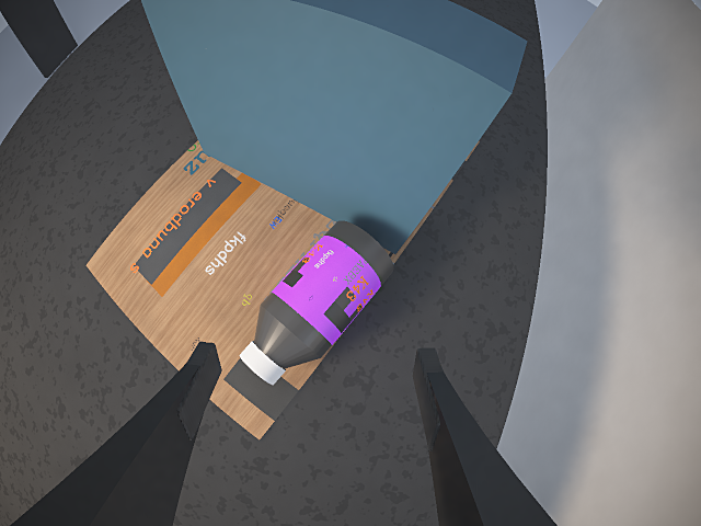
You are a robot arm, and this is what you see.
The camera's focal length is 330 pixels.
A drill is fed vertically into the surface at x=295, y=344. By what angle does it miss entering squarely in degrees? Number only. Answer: 39
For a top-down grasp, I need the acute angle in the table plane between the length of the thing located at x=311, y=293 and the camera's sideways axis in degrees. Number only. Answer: 50
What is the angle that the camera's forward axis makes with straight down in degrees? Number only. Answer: 18
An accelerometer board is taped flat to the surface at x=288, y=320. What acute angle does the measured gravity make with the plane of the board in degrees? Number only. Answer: 85
